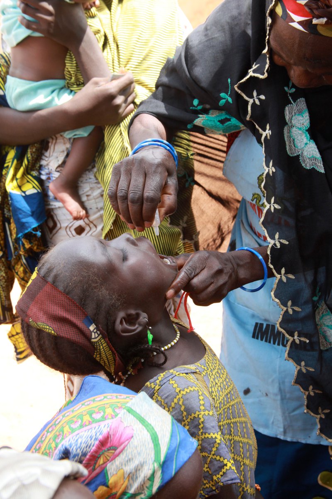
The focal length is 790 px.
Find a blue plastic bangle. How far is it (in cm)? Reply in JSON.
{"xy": [159, 144], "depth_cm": 122.9}
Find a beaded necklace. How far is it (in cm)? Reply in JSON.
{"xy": [152, 354], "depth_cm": 114.7}
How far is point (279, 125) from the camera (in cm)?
113.1
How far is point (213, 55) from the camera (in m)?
1.230
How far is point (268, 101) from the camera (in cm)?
114.3
